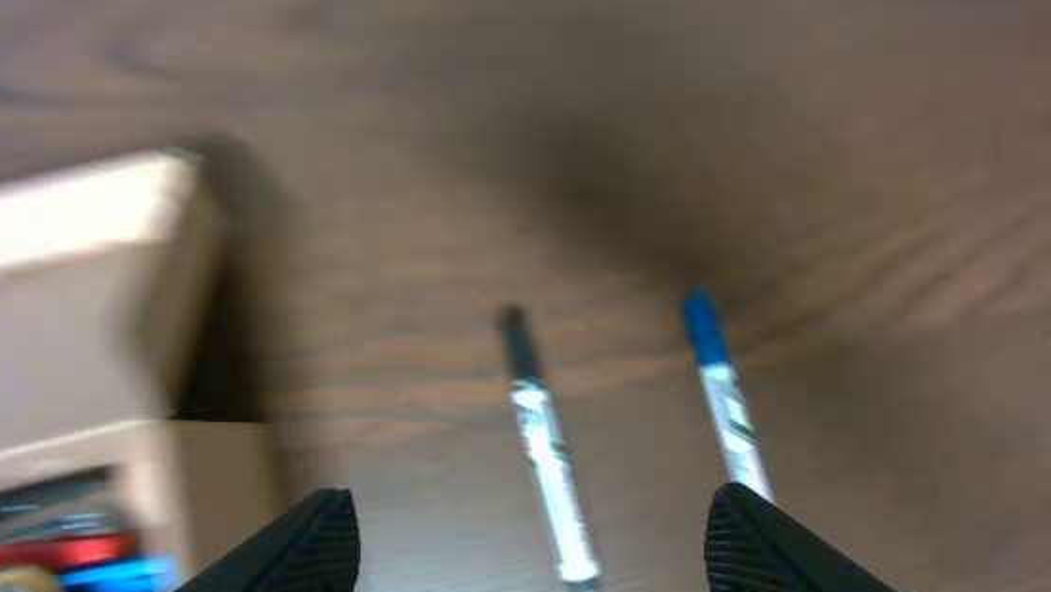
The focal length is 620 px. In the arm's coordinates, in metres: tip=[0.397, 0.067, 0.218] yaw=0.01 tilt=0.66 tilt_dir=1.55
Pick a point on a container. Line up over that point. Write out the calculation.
Container: at (56, 272)
Spot straight below the gripper: (518, 477)
Offset right in the picture ≈ -0.235 m
Offset up in the picture ≈ 0.099 m
Picture right, in the arm's axes = (cos(yaw), sin(yaw)) = (cos(0.01), sin(0.01)) = (1.000, 0.010)
Picture up, in the arm's axes = (-sin(yaw), cos(yaw)) = (-0.010, 1.000)
Move = offset right × picture right + offset up × picture up = -0.235 × (1.000, 0.010) + 0.099 × (-0.010, 1.000) = (-0.236, 0.097) m
Target = tip + move = (0.397, 0.067) + (-0.236, 0.097) = (0.161, 0.164) m
Distance to move = √((-0.236)² + 0.097²) = 0.255 m
Lined up before moving (within 0.02 m)? 0.255 ≥ 0.02, so no
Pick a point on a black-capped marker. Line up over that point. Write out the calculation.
Black-capped marker: at (550, 459)
Spot straight below the gripper: (518, 477)
Offset right in the picture ≈ 0.016 m
Offset up in the picture ≈ 0.010 m
Picture right, in the arm's axes = (cos(yaw), sin(yaw)) = (cos(0.01), sin(0.01)) = (1.000, 0.010)
Picture up, in the arm's axes = (-sin(yaw), cos(yaw)) = (-0.010, 1.000)
Move = offset right × picture right + offset up × picture up = 0.016 × (1.000, 0.010) + 0.010 × (-0.010, 1.000) = (0.016, 0.010) m
Target = tip + move = (0.397, 0.067) + (0.016, 0.010) = (0.413, 0.077) m
Distance to move = √(0.016² + 0.010²) = 0.019 m
Lined up before moving (within 0.02 m)? 0.019 < 0.02, so yes
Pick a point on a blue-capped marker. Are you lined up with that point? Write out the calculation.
Blue-capped marker: at (723, 401)
Spot straight below the gripper: (518, 477)
Offset right in the picture ≈ 0.106 m
Offset up in the picture ≈ 0.039 m
Picture right, in the arm's axes = (cos(yaw), sin(yaw)) = (cos(0.01), sin(0.01)) = (1.000, 0.010)
Picture up, in the arm's axes = (-sin(yaw), cos(yaw)) = (-0.010, 1.000)
Move = offset right × picture right + offset up × picture up = 0.106 × (1.000, 0.010) + 0.039 × (-0.010, 1.000) = (0.106, 0.040) m
Target = tip + move = (0.397, 0.067) + (0.106, 0.040) = (0.503, 0.107) m
Distance to move = √(0.106² + 0.040²) = 0.113 m
Lined up (within 0.02 m)? 0.113 ≥ 0.02, so no
